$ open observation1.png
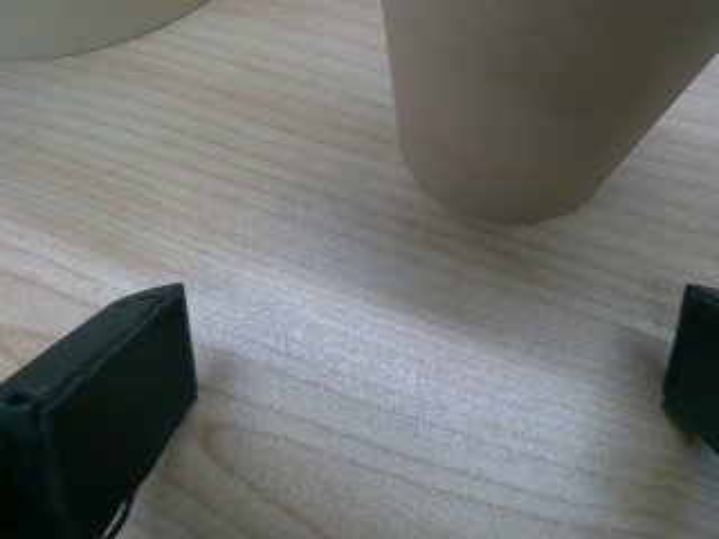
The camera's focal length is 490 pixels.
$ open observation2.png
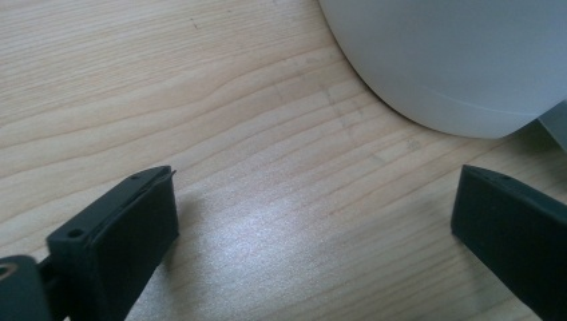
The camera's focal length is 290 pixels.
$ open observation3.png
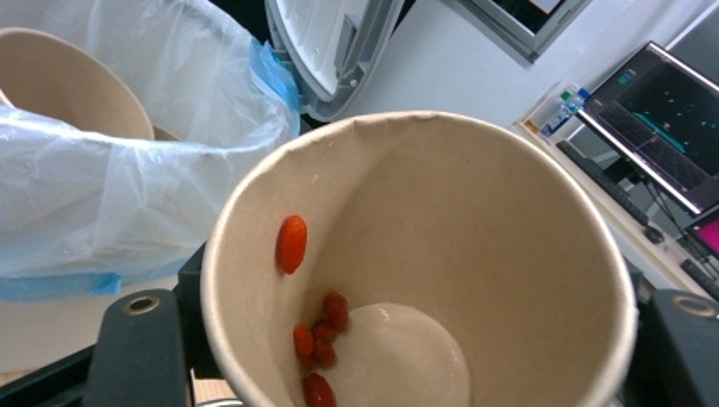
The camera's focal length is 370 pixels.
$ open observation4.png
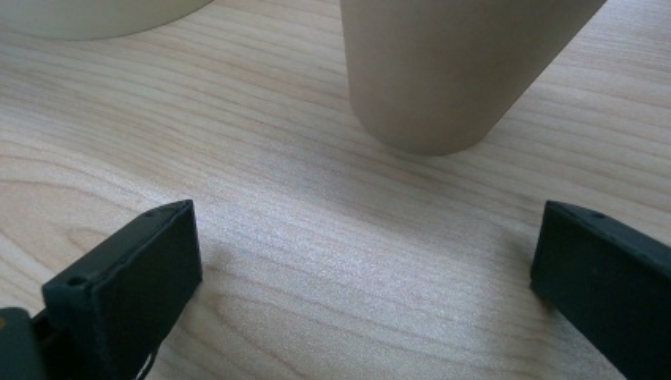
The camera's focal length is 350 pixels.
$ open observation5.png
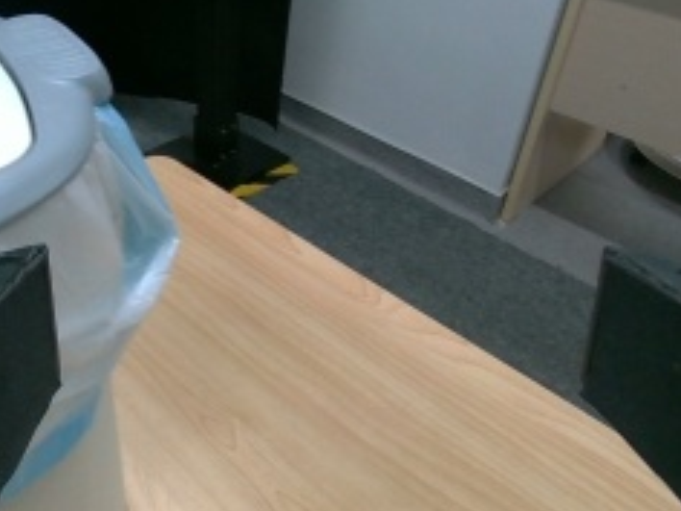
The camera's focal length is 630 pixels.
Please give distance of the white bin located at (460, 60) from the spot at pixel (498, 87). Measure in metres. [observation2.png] 0.013 m
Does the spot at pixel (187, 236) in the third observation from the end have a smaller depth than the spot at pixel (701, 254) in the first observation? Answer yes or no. no
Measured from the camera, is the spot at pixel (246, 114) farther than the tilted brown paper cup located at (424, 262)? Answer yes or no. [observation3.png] yes
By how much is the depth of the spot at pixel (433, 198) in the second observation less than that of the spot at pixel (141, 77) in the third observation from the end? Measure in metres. 0.174 m
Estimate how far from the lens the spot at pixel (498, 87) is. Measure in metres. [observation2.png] 0.082 m
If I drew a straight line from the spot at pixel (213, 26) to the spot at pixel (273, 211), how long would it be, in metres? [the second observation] 0.097 m
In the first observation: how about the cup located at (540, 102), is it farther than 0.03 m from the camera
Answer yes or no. yes
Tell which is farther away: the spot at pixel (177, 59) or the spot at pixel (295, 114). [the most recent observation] the spot at pixel (295, 114)
